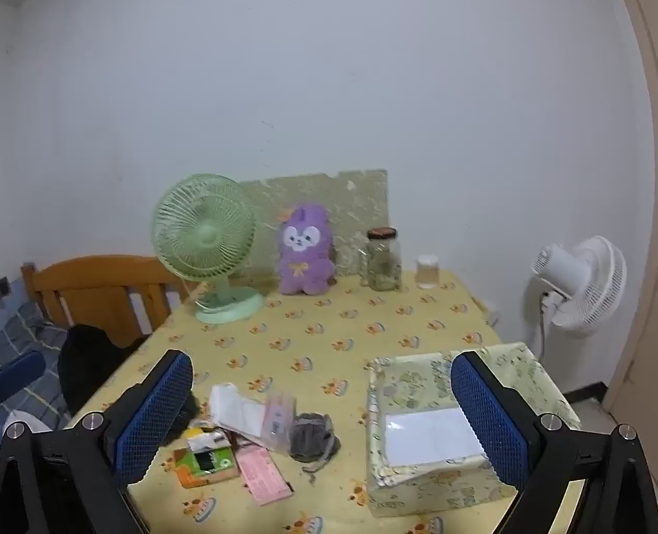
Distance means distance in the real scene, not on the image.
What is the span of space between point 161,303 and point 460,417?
36.12 inches

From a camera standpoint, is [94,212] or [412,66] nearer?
[412,66]

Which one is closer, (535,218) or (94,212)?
(535,218)

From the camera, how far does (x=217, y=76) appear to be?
71.7cm

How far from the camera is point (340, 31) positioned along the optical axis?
664 mm

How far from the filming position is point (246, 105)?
0.74m

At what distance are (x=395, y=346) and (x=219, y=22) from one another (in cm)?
93.7

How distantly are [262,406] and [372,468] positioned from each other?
205 mm

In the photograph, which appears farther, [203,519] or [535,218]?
[535,218]

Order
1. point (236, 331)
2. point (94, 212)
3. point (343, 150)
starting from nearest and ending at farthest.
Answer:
1. point (236, 331)
2. point (343, 150)
3. point (94, 212)

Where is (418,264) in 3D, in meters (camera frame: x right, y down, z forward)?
(0.215, -0.006, 0.744)

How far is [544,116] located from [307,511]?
103.9cm

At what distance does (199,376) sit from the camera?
19.41 inches

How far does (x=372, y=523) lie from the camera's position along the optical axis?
235mm

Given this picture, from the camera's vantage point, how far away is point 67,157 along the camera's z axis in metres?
0.80

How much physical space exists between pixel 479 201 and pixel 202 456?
0.85 meters

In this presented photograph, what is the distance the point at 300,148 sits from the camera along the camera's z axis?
779 mm

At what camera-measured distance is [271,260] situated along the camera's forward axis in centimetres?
88.5

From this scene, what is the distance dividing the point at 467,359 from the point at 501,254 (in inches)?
33.94

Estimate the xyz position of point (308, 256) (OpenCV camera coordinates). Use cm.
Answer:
(-4.9, -2.5, 76.1)

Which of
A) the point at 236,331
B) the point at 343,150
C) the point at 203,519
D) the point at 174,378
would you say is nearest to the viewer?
the point at 174,378

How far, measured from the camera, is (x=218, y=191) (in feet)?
1.87

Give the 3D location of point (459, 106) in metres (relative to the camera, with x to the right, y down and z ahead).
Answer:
(0.347, -0.424, 0.711)
